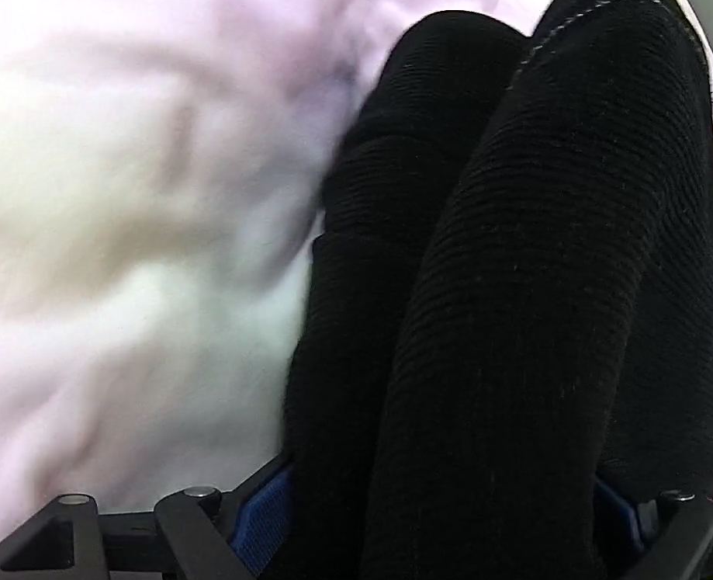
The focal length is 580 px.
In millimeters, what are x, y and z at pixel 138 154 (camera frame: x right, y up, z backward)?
(-60, 37, -146)

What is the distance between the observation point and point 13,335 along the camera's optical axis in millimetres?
114

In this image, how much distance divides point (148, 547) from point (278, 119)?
14.4cm

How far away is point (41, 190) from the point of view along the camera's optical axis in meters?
0.125

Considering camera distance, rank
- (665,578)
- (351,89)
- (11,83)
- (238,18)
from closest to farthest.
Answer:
(665,578)
(11,83)
(238,18)
(351,89)

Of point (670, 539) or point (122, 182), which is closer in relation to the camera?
point (670, 539)

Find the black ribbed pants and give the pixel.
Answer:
(551, 293)

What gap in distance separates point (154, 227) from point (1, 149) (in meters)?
0.048

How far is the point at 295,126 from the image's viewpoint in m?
0.195

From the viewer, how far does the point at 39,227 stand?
0.404 ft

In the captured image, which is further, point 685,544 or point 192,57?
point 192,57

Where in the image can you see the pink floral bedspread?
(109, 138)

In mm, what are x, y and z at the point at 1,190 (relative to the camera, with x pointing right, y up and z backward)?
(-86, 25, -118)

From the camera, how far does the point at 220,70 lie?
172 millimetres

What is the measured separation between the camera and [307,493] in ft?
0.415

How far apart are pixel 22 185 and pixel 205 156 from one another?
5.8 cm

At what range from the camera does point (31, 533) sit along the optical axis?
0.081 metres

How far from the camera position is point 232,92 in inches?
6.88

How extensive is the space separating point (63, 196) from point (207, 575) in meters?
0.099
